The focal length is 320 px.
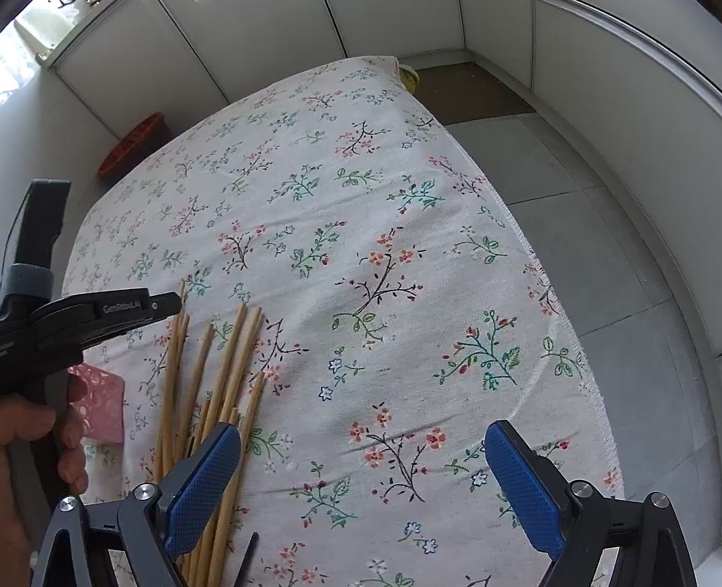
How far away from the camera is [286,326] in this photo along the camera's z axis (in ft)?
0.697

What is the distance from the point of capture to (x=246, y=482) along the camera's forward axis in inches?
6.67

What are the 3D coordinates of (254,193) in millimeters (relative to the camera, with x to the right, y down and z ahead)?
(-103, -100, 288)

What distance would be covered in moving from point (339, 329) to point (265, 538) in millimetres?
147

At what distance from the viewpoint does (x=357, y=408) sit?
0.570 feet

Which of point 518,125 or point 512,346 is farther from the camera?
point 518,125

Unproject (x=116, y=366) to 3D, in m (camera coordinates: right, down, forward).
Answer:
(-0.256, 0.066, 0.251)

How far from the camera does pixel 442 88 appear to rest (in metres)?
0.825

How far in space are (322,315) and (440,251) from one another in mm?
89

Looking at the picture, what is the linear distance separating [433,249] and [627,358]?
47.0cm

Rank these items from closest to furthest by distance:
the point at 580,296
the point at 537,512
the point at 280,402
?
the point at 537,512 → the point at 280,402 → the point at 580,296

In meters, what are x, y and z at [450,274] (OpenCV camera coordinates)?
(0.056, -0.013, 0.195)

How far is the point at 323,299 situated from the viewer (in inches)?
8.33

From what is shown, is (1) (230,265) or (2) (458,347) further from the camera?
(1) (230,265)

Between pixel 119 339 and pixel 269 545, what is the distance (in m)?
0.260

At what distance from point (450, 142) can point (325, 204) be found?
0.143 m

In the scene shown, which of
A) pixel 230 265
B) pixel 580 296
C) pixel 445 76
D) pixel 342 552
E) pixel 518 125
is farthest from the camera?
pixel 445 76

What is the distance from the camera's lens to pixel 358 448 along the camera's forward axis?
0.164 meters

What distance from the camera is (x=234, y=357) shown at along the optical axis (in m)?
0.214

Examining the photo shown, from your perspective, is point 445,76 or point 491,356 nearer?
point 491,356

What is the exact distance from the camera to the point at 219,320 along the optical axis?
23.4 cm

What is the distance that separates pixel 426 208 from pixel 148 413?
0.929 feet

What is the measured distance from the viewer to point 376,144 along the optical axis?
0.272 m
